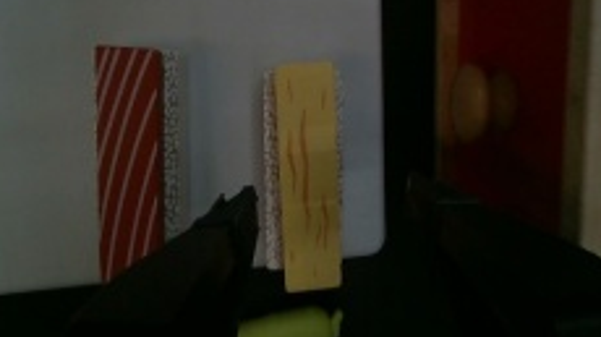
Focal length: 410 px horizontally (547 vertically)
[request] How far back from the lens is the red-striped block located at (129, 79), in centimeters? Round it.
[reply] 17cm
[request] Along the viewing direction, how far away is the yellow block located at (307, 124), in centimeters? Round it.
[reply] 18cm
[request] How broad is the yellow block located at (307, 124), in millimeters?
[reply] 26mm
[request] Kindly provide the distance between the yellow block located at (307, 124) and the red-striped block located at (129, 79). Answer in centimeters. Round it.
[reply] 8cm
